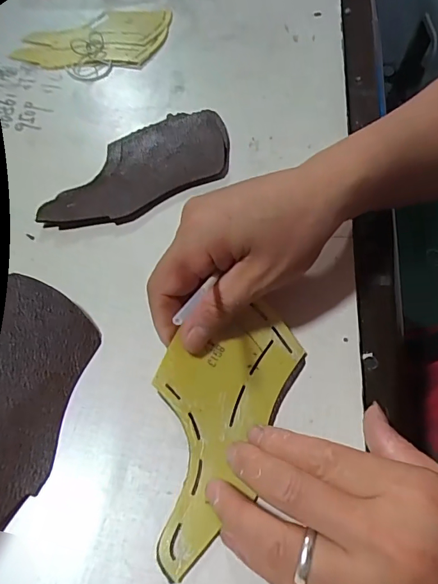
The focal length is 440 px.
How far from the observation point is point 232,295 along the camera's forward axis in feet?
0.769

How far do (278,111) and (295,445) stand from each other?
28.7cm

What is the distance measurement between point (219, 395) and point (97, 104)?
11.71 inches

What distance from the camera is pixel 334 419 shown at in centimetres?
24.1

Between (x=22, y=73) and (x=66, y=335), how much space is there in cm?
31.1

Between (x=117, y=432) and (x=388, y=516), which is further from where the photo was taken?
(x=117, y=432)

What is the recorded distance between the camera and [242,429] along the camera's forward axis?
23.7 cm

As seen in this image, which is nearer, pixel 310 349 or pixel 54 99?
pixel 310 349

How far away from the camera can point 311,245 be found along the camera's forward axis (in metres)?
0.234

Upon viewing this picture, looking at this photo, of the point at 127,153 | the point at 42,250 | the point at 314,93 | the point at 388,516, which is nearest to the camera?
the point at 388,516

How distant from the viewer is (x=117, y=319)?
0.280 m

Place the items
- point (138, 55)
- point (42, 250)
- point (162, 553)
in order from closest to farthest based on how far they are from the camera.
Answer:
point (162, 553)
point (42, 250)
point (138, 55)

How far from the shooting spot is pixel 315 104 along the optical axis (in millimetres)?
385

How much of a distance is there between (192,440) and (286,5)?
46.5cm

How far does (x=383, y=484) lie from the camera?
179 millimetres

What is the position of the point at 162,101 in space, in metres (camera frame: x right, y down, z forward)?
(-0.052, -0.174, 0.402)

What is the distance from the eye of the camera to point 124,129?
0.380 meters

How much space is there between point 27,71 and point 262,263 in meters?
0.362

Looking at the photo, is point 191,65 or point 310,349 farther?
point 191,65

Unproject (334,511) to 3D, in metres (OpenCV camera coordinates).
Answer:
(0.046, 0.087, 0.174)

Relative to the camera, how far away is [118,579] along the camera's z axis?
0.683 ft

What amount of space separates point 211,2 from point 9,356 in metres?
0.438

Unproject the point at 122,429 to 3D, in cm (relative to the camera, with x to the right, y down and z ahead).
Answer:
(-5.4, 7.7, 24.6)
